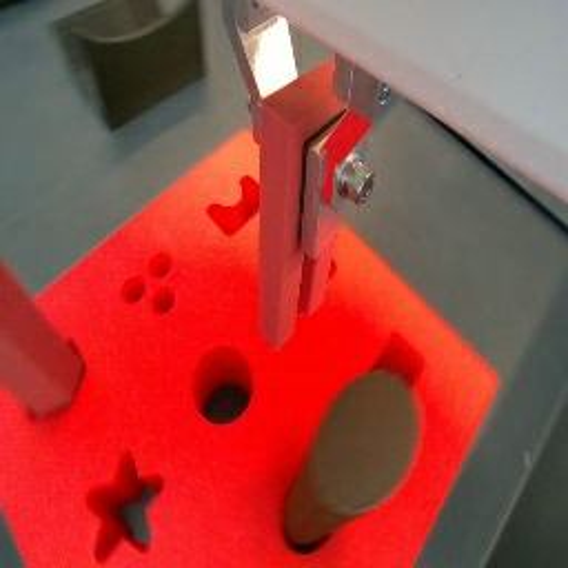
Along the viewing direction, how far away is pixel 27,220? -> Roughly 0.30 m.
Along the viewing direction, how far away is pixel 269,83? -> Roughly 0.12 m.
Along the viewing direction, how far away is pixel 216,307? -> Roughly 0.22 m.
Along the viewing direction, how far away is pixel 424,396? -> Roughly 0.20 m.
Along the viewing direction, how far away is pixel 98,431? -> Roughly 0.18 m.
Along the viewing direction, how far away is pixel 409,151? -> Roughly 0.36 m.
